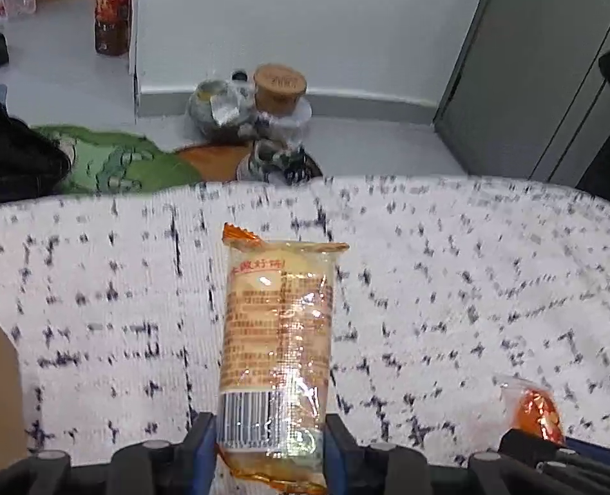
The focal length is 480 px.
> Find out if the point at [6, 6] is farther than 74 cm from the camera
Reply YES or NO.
YES
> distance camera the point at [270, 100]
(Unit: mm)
approximately 1135 mm
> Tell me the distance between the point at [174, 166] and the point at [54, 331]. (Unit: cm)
approximately 87.3 cm
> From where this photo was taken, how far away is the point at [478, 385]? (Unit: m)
approximately 0.264 m
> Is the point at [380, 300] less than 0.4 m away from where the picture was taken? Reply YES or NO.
YES
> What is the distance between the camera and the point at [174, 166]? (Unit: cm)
approximately 106.7 cm
